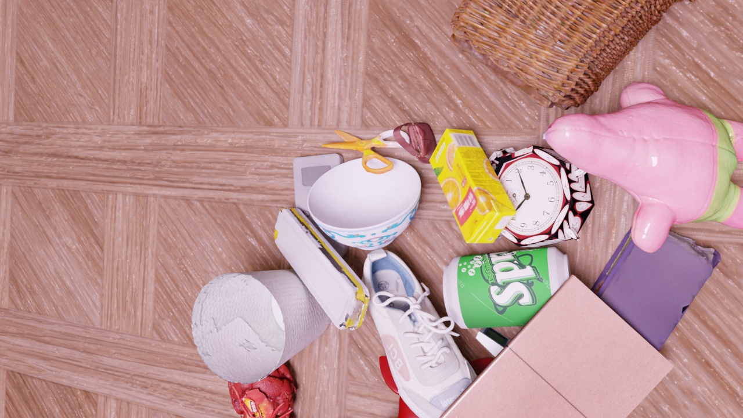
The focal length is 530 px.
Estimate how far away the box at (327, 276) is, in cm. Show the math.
Edges: (279, 211), (362, 322)
True size: about 17.9 cm
Size in the image = sqrt((362 - 279)^2 + (322 - 211)^2) = 139 px
Distance from the camera = focal length * true size / size in the image = 530 * 17.9 / 139 = 68.3 cm
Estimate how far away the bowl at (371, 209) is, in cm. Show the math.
Edges: (306, 202), (419, 202)
True size: about 14.5 cm
Size in the image = 419 - 306 = 113 px
Distance from the camera = focal length * true size / size in the image = 530 * 14.5 / 113 = 68.0 cm
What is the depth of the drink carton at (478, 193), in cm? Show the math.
Edges: (446, 129), (496, 239)
True size: about 14.2 cm
Size in the image = sqrt((496 - 446)^2 + (239 - 129)^2) = 121 px
Distance from the camera = focal length * true size / size in the image = 530 * 14.2 / 121 = 62.2 cm
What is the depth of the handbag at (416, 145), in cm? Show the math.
Edges: (395, 139), (435, 139)
True size: about 4.9 cm
Size in the image = 435 - 395 = 40 px
Distance from the camera = focal length * true size / size in the image = 530 * 4.9 / 40 = 64.9 cm
